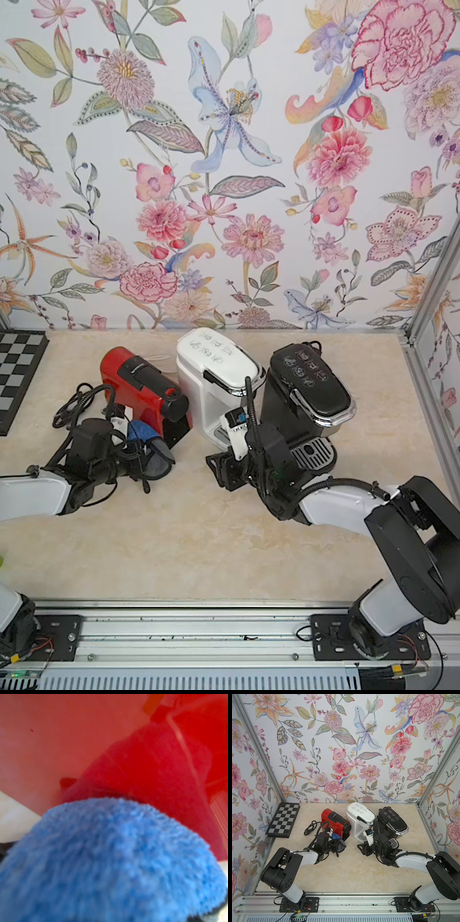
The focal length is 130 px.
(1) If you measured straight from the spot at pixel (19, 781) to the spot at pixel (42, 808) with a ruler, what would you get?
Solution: Straight line: 2.6 cm.
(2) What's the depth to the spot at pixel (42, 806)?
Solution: Somewhere near 11.7 cm.
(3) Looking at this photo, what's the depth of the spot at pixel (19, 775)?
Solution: Roughly 11.6 cm from the viewpoint.
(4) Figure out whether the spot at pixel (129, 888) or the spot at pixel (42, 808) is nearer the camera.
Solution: Pretty sure it's the spot at pixel (129, 888).
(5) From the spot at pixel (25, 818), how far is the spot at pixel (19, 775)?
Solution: Straight line: 3.3 cm.
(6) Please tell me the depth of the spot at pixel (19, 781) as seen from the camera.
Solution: It's 11.5 cm away.
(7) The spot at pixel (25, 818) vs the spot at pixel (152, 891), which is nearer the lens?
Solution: It looks like the spot at pixel (152, 891) is nearer.
